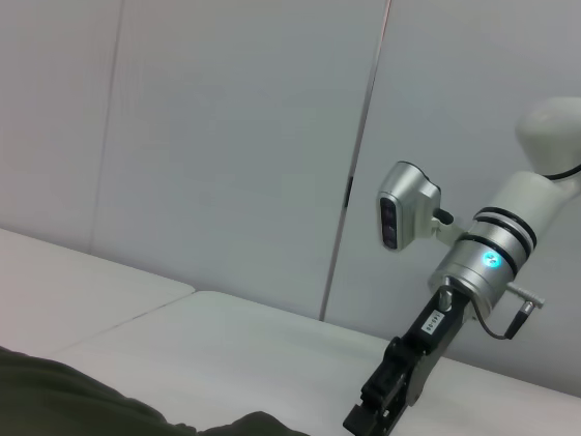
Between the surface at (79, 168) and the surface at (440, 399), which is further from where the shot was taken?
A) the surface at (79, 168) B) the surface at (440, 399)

A

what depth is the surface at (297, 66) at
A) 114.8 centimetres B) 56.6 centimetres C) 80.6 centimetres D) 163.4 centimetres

C

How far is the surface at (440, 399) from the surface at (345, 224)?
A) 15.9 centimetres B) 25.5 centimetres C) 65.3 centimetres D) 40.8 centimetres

B

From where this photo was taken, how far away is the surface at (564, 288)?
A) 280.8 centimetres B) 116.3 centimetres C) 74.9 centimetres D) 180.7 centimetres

C

